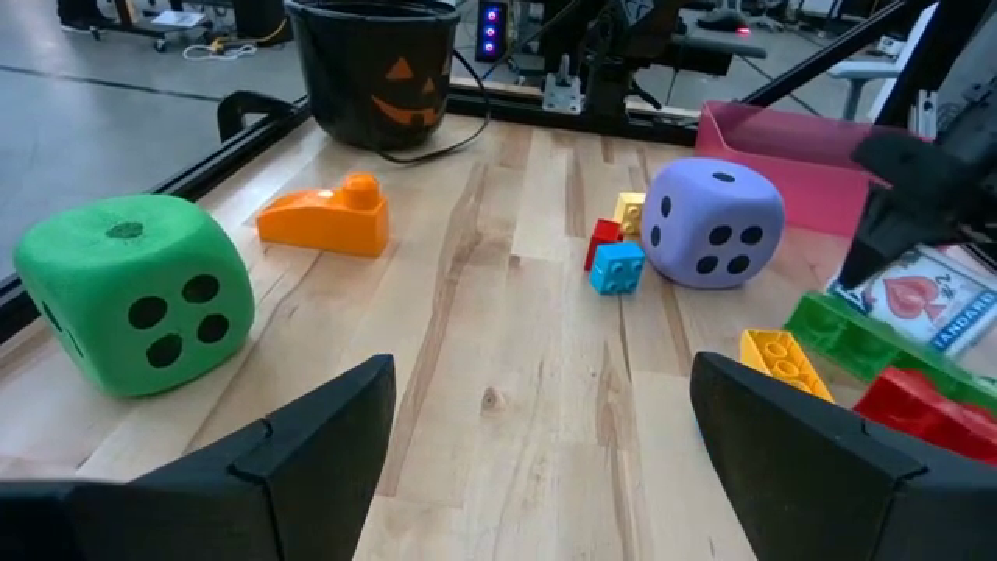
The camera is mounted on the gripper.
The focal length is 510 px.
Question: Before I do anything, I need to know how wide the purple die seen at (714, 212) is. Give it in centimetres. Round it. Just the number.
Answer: 10

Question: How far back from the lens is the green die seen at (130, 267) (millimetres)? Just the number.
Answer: 226

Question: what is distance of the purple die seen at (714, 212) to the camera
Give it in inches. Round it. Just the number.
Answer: 14

